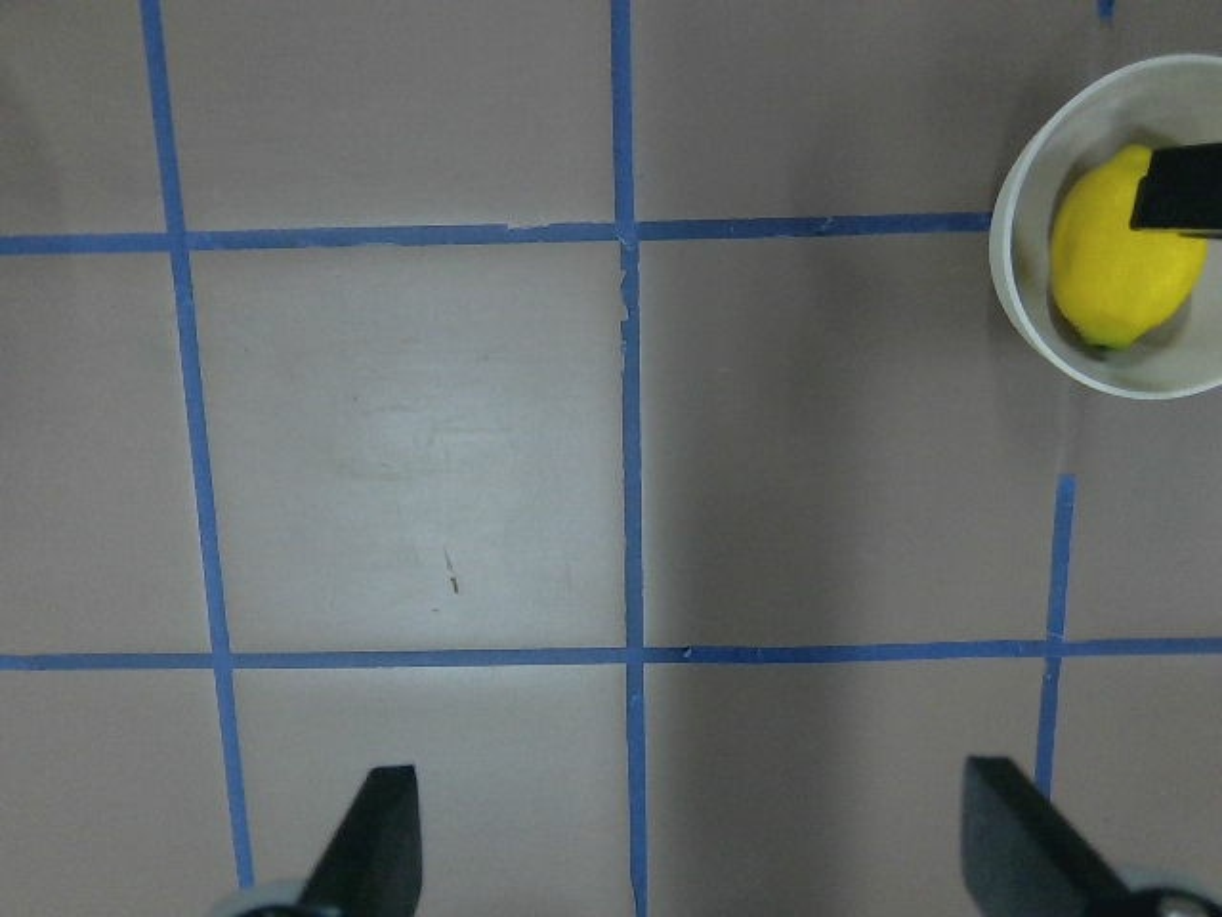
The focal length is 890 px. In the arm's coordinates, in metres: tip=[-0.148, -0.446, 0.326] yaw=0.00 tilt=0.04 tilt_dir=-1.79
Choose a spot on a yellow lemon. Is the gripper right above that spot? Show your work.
Yellow lemon: pixel (1121, 281)
Where the gripper would land: (648, 473)
Gap right in the picture ≈ 0.222 m
Gap up in the picture ≈ 0.097 m
Picture right, in the arm's axes = (cos(yaw), sin(yaw)) = (cos(0.00), sin(0.00)) = (1.000, 0.000)
Picture up, in the arm's axes = (-sin(yaw), cos(yaw)) = (0.000, 1.000)
Move = gap right × picture right + gap up × picture up = 0.222 × (1.000, 0.000) + 0.097 × (0.000, 1.000) = (0.222, 0.097) m
New position = tip + move = (-0.148, -0.446) + (0.222, 0.097) = (0.074, -0.349) m
Distance to move = √(0.222² + 0.097²) = 0.242 m
Lined up (within 0.02 m)? 0.242 ≥ 0.02, so no
